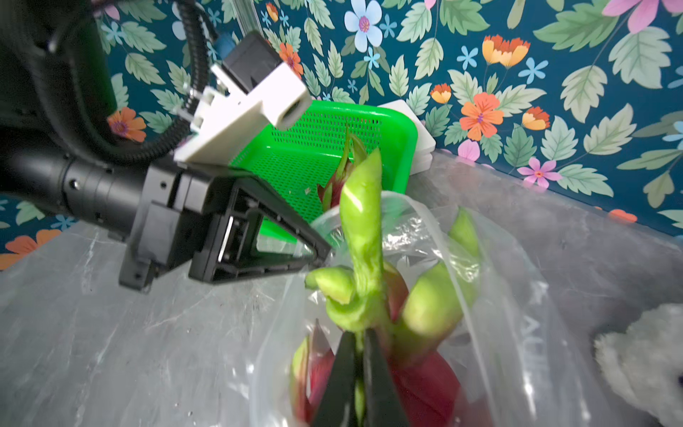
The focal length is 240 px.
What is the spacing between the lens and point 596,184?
0.377m

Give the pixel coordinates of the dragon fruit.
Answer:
[428, 385]

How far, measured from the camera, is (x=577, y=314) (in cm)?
29.7

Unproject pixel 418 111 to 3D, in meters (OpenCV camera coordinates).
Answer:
(0.137, -0.187, 0.496)

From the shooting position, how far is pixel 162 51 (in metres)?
0.520

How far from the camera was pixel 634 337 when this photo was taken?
25.8 cm

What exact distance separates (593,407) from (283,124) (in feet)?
1.281

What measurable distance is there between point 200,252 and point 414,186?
1.210 ft

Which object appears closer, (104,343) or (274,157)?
(104,343)

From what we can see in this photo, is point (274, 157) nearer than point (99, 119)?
No

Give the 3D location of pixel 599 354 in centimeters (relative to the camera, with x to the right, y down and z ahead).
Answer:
(28.0, 15.6, 27.0)

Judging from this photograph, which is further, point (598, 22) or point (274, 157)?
point (274, 157)

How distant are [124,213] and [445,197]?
411 millimetres

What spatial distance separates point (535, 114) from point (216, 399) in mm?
573

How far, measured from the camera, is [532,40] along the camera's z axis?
32.4 centimetres

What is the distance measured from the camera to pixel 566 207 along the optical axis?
0.385m

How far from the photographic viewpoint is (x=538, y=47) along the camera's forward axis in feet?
1.069

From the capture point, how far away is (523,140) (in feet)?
1.335
